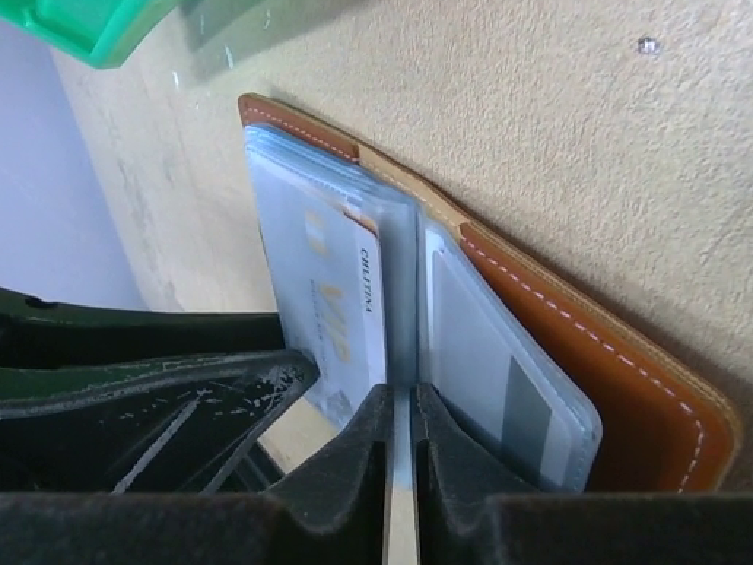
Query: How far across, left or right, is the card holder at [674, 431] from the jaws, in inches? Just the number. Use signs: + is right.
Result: 1.6
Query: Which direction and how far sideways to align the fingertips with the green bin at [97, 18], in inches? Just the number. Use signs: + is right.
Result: -3.5
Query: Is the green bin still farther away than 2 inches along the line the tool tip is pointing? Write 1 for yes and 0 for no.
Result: 1
